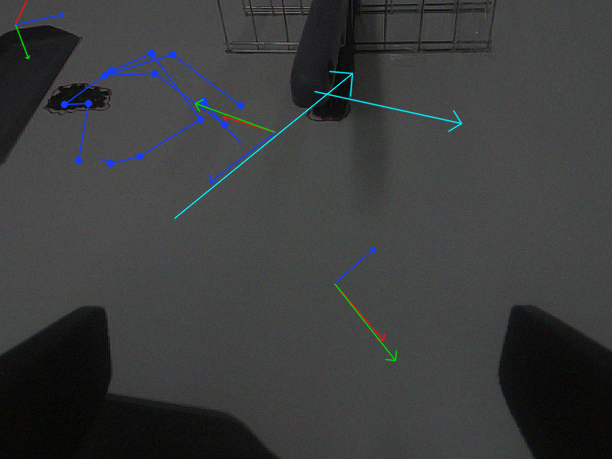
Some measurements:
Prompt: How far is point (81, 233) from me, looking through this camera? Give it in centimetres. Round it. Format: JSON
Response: {"result_cm": 48}

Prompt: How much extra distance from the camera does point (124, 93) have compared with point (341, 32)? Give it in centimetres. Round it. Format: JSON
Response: {"result_cm": 17}

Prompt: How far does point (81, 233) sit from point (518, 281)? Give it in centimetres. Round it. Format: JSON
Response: {"result_cm": 33}

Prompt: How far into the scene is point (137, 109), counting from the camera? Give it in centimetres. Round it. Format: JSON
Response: {"result_cm": 58}

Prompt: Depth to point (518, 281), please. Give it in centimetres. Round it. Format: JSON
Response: {"result_cm": 41}

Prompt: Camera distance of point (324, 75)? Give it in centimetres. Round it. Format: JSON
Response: {"result_cm": 37}

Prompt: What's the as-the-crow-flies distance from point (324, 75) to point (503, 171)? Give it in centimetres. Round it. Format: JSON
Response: {"result_cm": 18}

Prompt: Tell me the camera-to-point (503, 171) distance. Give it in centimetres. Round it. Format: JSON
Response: {"result_cm": 47}

